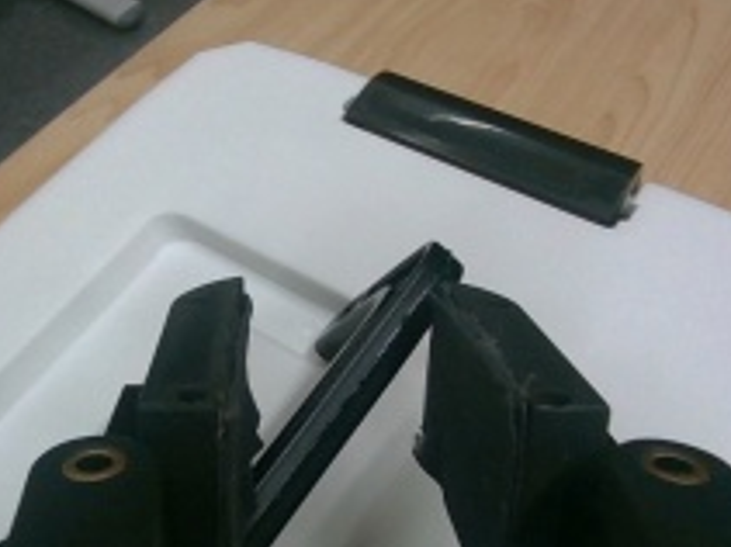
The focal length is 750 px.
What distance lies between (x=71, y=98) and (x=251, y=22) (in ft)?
3.347

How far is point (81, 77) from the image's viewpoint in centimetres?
137.3

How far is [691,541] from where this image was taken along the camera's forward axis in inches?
2.51

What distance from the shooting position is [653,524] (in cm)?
6.6

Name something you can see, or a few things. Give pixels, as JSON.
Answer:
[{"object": "black latch", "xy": [497, 143]}]

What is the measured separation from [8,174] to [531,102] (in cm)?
27.6

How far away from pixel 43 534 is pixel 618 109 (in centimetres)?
38.4

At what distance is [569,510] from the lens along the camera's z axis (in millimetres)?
79

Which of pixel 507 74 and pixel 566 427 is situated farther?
pixel 507 74

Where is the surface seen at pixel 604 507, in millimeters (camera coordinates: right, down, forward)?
(22, 22, 72)

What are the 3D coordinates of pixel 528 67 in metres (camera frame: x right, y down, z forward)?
(0.084, -0.108, 0.418)

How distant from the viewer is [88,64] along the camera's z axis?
54.90 inches

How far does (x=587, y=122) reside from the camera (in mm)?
391

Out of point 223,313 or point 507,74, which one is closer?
point 223,313

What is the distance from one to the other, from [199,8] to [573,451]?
0.440 meters

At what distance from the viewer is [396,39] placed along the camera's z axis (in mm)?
436

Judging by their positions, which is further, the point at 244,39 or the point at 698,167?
the point at 244,39

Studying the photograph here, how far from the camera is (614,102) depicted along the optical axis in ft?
1.313
